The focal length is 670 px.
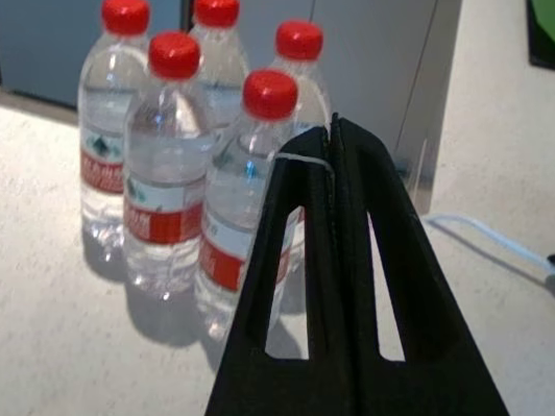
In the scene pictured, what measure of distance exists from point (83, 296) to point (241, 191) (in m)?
0.177

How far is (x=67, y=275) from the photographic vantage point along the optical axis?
1.701 feet

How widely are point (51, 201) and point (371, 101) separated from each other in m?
1.235

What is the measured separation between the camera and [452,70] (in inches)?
32.45

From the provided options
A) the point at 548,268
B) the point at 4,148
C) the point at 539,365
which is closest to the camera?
the point at 539,365

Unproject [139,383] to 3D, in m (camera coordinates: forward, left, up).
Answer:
(0.458, 0.093, -0.118)

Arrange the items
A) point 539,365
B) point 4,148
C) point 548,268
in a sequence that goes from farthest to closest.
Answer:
point 4,148
point 548,268
point 539,365

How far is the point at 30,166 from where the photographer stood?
0.609 meters

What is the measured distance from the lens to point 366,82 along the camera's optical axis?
5.465 feet

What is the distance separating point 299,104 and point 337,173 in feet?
1.044

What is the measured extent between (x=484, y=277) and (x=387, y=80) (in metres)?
1.152

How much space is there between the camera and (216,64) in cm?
44.8

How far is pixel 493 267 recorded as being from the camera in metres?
0.576

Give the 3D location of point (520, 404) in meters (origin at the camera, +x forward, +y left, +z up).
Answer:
(0.476, -0.169, -0.137)

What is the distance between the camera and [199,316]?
1.647ft

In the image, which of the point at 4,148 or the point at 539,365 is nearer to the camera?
the point at 539,365

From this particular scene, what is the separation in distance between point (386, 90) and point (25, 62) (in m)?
0.969

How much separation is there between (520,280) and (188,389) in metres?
0.291

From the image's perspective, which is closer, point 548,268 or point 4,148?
point 548,268

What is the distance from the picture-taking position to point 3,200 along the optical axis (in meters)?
0.571

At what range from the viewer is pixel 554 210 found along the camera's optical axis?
64.3 centimetres

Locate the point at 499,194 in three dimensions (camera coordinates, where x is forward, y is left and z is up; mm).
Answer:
(651, -214, 14)
